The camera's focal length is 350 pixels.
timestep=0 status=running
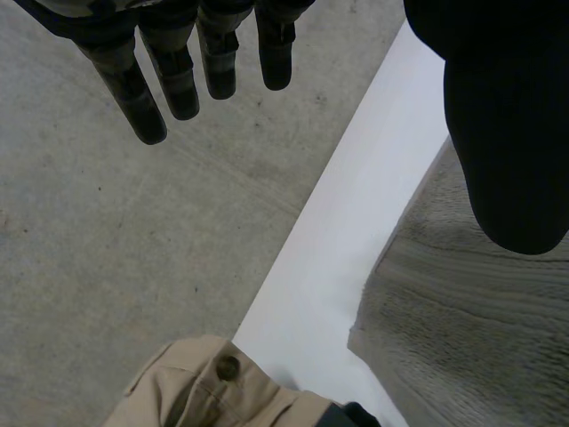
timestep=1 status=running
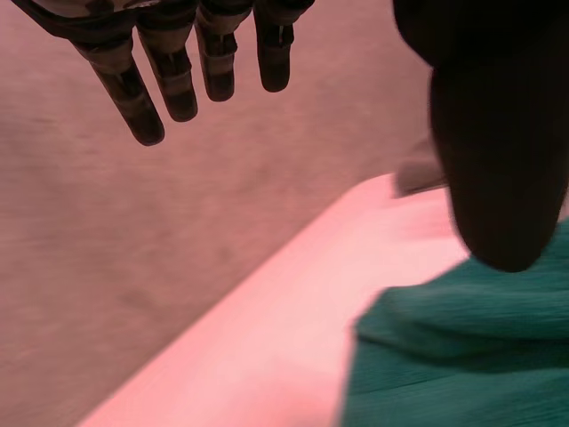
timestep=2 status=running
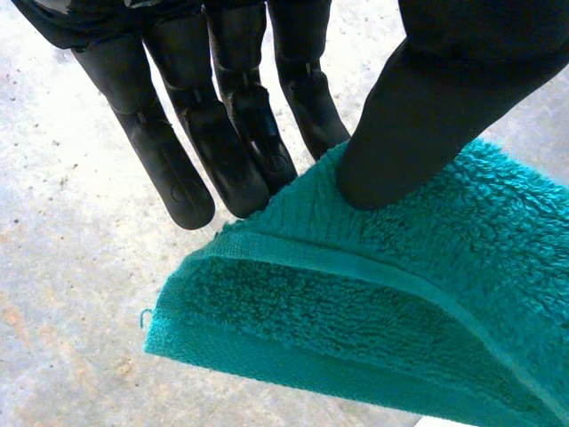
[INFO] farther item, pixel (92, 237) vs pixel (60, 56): Pixel (60, 56).
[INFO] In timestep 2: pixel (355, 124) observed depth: 0.87 m.
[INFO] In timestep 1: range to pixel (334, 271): 0.52 m.
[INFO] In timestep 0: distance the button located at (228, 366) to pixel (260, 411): 0.04 m.
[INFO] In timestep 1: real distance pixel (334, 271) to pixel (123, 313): 0.36 m.
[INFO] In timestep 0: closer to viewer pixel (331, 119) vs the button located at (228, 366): The button located at (228, 366).
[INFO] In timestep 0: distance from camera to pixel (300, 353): 0.36 m.
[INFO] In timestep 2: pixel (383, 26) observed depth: 1.00 m.
